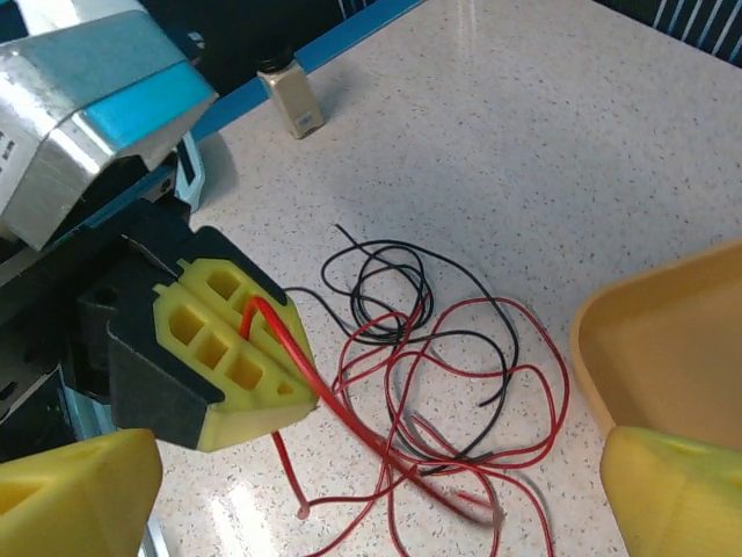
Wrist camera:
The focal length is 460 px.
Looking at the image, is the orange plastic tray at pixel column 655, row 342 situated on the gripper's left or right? Right.
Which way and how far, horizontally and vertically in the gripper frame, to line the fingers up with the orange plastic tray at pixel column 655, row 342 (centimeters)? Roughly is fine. 22 cm right / 12 cm down.
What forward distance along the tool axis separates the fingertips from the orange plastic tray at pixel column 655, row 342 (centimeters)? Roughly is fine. 23 cm.
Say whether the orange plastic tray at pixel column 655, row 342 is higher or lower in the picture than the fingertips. Higher.
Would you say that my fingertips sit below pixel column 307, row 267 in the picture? Yes.
